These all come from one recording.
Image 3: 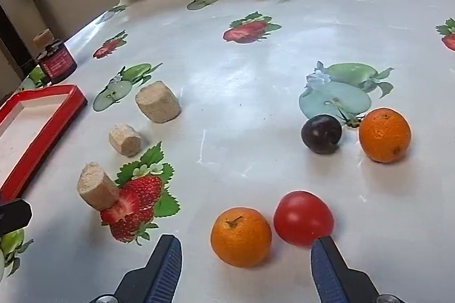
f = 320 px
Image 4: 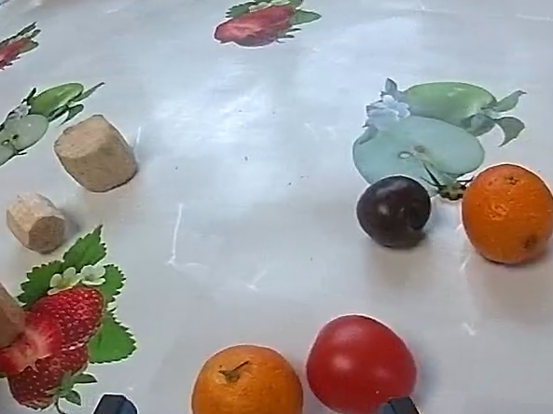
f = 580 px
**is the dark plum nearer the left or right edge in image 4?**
Right

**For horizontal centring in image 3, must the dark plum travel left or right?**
Left

